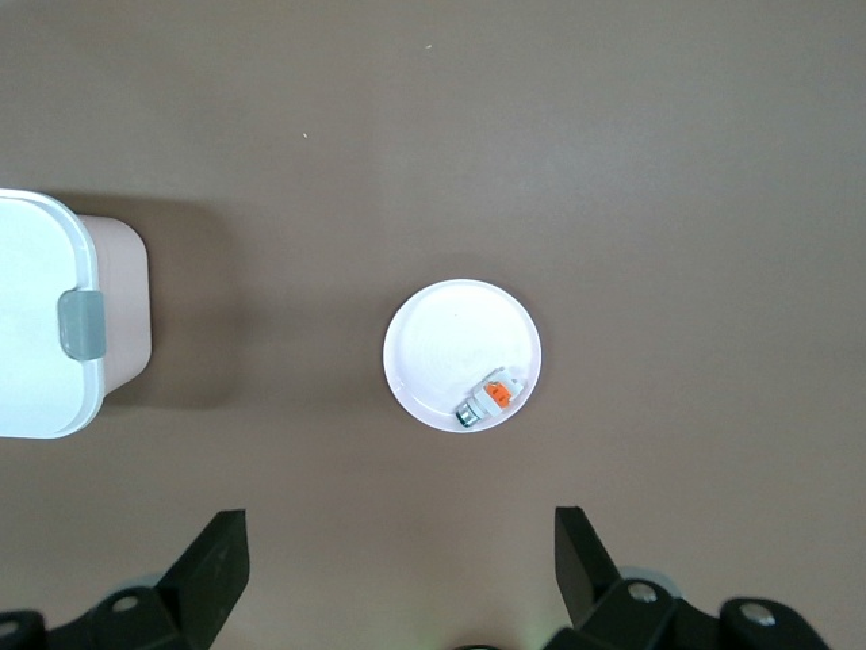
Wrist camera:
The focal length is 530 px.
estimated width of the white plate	18.1 centimeters
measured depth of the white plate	61.8 centimeters
